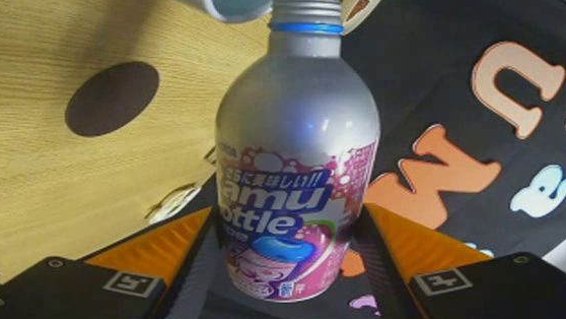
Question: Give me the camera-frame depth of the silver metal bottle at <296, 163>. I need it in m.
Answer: 0.109 metres

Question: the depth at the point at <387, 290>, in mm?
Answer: 97 millimetres

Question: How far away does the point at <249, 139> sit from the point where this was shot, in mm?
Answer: 109 millimetres

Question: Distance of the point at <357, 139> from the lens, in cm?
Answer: 11.1 centimetres

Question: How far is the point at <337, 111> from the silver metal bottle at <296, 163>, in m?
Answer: 0.024 metres

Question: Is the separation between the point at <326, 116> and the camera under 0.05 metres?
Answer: no

